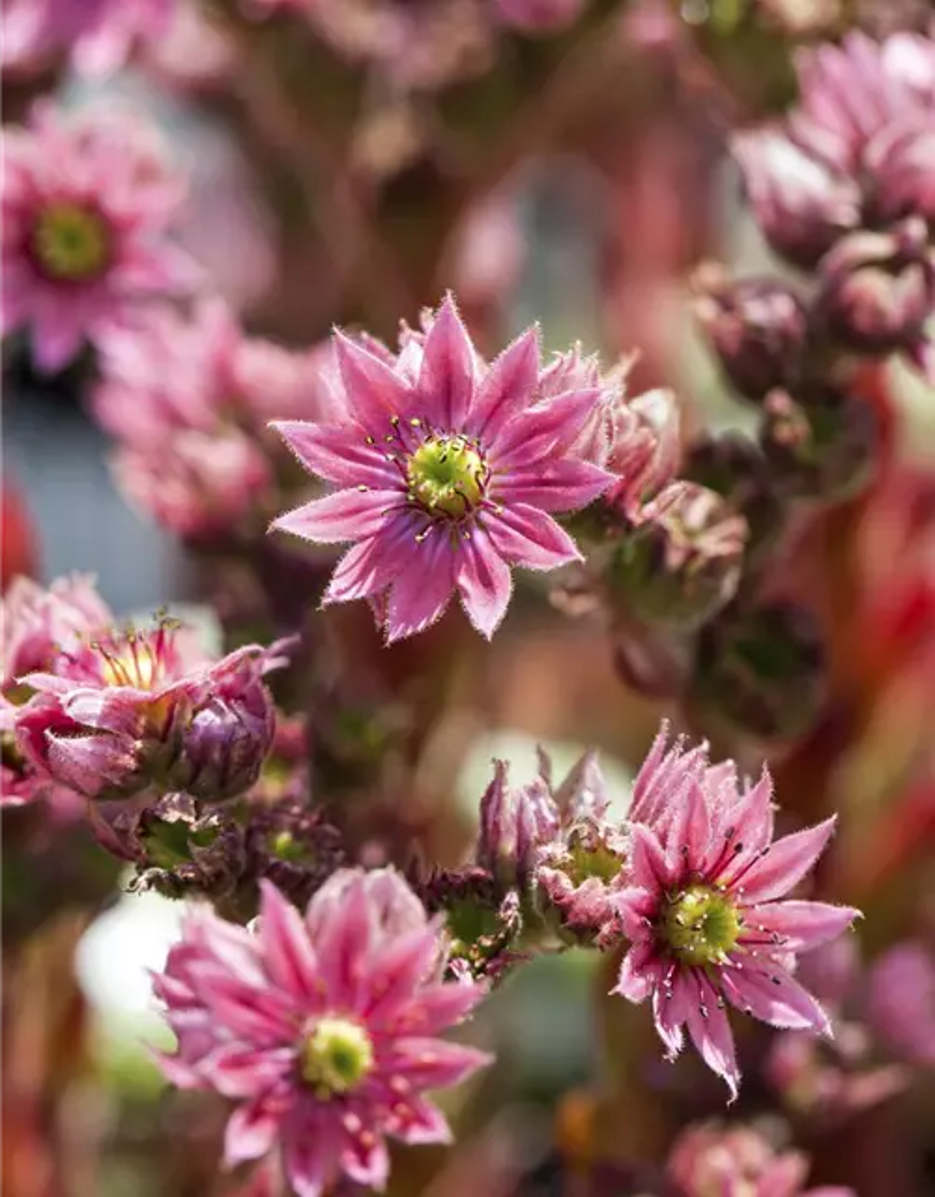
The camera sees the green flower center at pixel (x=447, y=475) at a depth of 20.9cm.
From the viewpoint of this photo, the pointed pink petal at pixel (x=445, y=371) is 20.8cm away.
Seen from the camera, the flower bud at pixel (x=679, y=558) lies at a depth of 22.2cm.
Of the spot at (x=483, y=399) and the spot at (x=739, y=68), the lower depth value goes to the spot at (x=483, y=399).
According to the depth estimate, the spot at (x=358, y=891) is 19.1cm from the camera.
